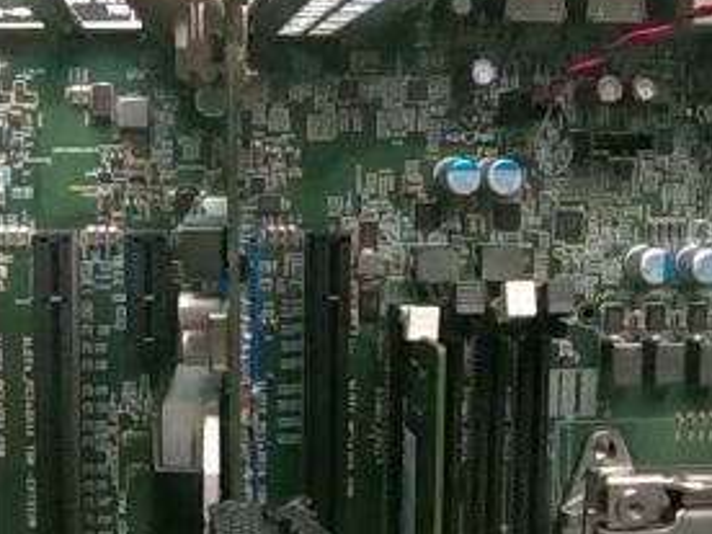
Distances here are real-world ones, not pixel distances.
the point at (148, 519) ↔ the point at (254, 233) distance:
7.1 cm
the point at (638, 223) ↔ the point at (478, 58) distance:
5.5 cm
the point at (674, 519) ↔ the point at (594, 11) distance:
12.0 cm
the point at (638, 223) observed depth:
24.8 cm
the point at (398, 269) depth:
23.9 cm
the point at (594, 11) camera depth:
22.5 cm
the point at (148, 519) range from camera:
23.5 cm
camera depth of the point at (254, 233):
23.2 cm
